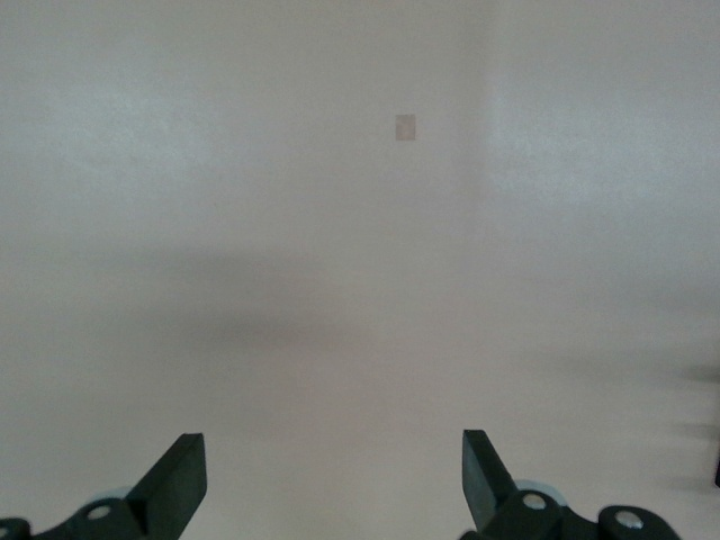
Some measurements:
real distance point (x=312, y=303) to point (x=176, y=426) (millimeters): 264
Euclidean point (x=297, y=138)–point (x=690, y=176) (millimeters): 463
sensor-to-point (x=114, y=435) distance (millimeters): 608
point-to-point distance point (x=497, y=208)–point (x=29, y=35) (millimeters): 605
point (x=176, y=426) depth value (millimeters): 600
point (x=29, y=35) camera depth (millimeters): 527
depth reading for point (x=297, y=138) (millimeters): 526
